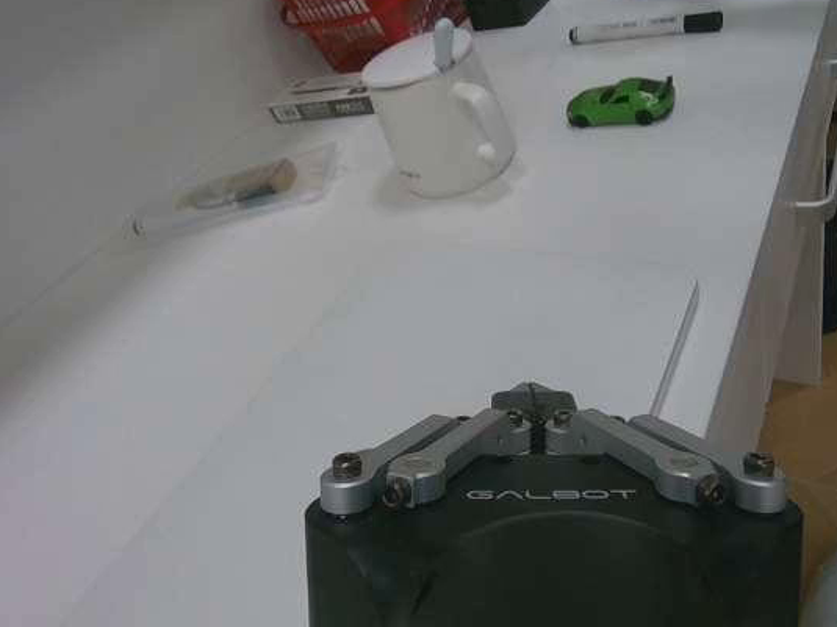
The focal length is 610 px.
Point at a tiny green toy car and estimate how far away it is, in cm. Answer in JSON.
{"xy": [631, 102], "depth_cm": 44.5}
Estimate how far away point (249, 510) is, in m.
0.29
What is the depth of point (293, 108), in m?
0.67
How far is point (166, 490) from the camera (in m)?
0.32
